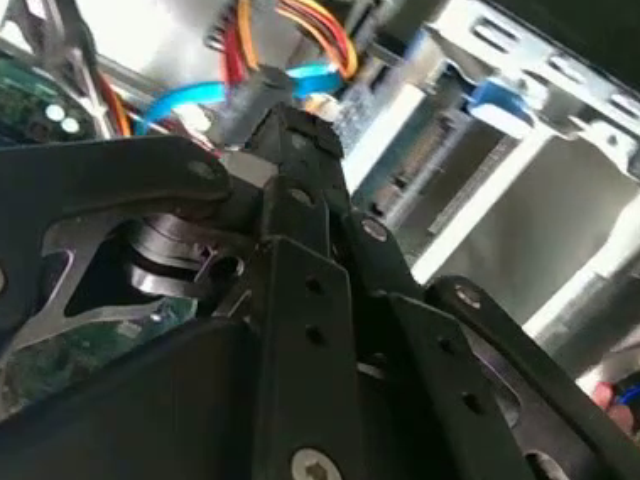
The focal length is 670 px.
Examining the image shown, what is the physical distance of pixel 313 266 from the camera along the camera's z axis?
0.097m

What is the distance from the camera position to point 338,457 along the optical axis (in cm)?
6.9

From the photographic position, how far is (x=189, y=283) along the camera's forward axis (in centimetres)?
10.8

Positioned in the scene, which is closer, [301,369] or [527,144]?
[301,369]

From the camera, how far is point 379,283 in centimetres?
11.5

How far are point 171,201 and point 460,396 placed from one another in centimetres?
5.0

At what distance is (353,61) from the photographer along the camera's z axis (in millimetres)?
250

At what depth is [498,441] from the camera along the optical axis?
84 millimetres

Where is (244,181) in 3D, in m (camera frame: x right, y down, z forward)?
(-0.014, -0.010, 0.119)

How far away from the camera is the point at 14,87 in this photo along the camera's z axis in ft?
1.055

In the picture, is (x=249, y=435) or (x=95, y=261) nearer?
(x=249, y=435)

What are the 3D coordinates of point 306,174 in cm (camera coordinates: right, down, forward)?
(-0.3, -1.3, 13.2)

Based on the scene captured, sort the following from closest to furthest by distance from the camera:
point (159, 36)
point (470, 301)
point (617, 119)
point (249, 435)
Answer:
1. point (249, 435)
2. point (470, 301)
3. point (617, 119)
4. point (159, 36)

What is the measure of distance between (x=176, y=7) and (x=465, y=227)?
0.625 ft

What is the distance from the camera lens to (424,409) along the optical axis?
0.284 feet

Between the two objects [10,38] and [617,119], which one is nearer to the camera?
[617,119]

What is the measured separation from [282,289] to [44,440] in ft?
0.119

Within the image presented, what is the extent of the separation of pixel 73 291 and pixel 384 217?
13.9 cm

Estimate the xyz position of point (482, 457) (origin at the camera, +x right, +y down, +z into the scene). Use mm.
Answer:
(18, 24, 79)

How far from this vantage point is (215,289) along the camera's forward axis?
0.110 metres

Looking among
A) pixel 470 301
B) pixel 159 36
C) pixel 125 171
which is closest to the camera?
pixel 125 171

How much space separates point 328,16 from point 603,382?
373 millimetres

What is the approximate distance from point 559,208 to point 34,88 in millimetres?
252
